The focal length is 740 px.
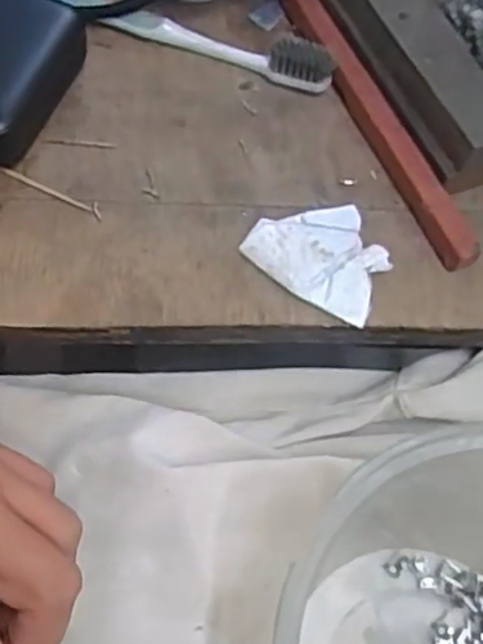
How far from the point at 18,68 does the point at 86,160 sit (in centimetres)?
4.3

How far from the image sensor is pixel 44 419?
27.7 centimetres

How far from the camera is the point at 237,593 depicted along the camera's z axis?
251 millimetres

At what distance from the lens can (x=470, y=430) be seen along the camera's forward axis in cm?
22.0

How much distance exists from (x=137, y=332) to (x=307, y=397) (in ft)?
0.251

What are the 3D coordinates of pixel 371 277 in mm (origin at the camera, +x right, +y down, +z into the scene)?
(49, -16, 287)

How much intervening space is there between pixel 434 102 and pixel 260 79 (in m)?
0.074

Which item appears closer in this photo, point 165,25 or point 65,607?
point 65,607

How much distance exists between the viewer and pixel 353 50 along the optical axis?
324 mm

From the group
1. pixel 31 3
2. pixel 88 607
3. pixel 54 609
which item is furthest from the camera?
pixel 31 3

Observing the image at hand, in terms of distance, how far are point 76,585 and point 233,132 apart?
0.190m

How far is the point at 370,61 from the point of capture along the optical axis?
32.0 centimetres

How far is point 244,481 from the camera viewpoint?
259mm

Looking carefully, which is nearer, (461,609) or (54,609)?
(54,609)

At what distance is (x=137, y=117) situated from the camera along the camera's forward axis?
31.2 cm

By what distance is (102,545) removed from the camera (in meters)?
0.252

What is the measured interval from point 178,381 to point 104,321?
0.151ft

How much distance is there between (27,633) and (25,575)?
2.0cm

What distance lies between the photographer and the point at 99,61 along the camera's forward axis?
12.79 inches

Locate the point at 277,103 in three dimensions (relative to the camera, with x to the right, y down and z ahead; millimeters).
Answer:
(15, -92, 322)

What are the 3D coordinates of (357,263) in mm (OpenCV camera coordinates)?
(43, -22, 284)

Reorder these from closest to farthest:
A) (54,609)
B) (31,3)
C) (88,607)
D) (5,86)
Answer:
(54,609) < (88,607) < (5,86) < (31,3)

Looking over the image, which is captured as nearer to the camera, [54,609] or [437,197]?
[54,609]
